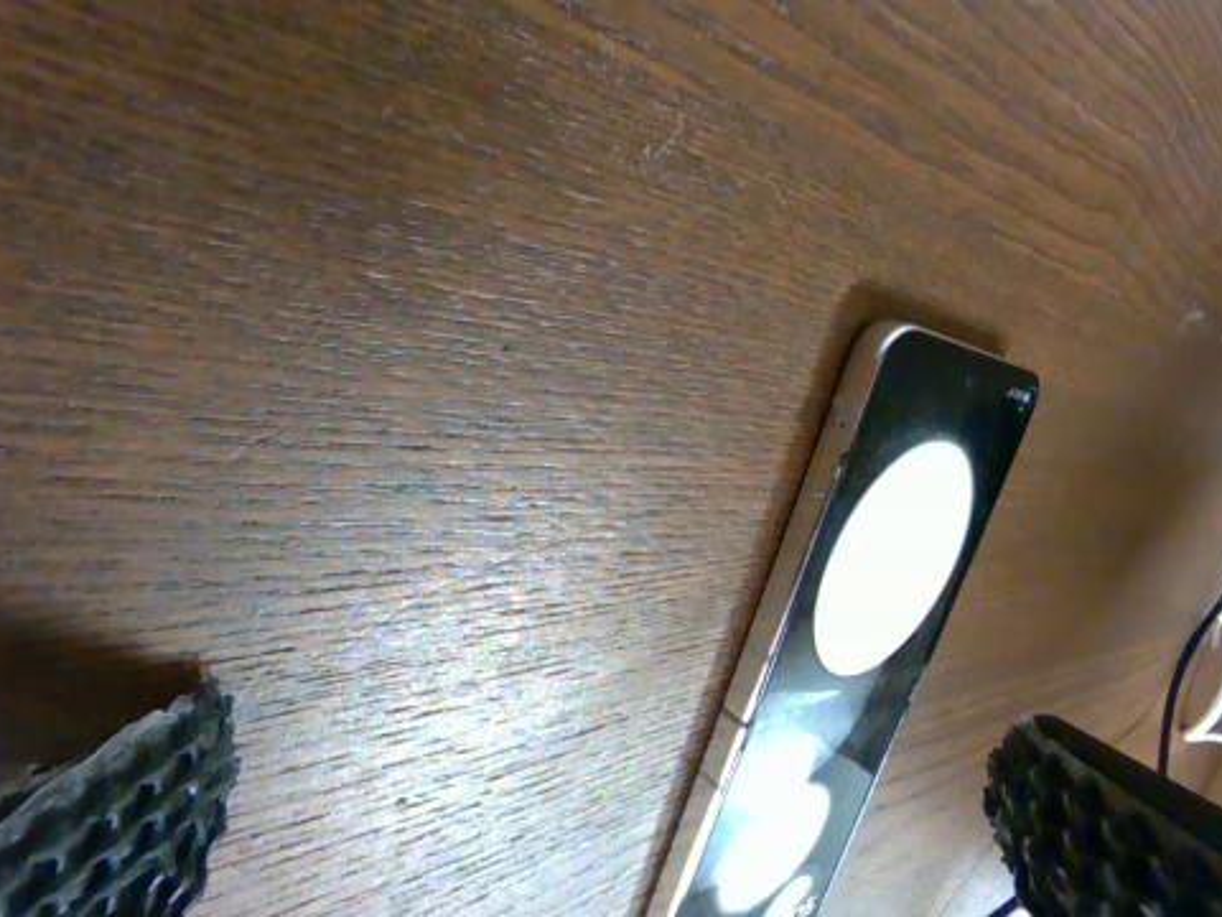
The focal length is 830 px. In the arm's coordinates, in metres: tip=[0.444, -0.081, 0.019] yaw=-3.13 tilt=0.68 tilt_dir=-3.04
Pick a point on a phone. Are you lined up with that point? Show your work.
Phone: pixel (935, 403)
Spot straight below the gripper: (477, 624)
Offset right in the picture ≈ 0.099 m
Offset up in the picture ≈ 0.016 m
Picture right, in the arm's axes = (cos(yaw), sin(yaw)) = (cos(-3.13), sin(-3.13)) = (-1.000, -0.012)
Picture up, in the arm's axes = (-sin(yaw), cos(yaw)) = (0.012, -1.000)
Move = offset right × picture right + offset up × picture up = 0.099 × (-1.000, -0.012) + 0.016 × (0.012, -1.000) = (-0.099, -0.017) m
Goal = tip + move = (0.444, -0.081) + (-0.099, -0.017) = (0.345, -0.098) m
Distance to move = √((-0.099)² + (-0.017)²) = 0.100 m
Lined up (within 0.02 m)? 0.100 ≥ 0.02, so no
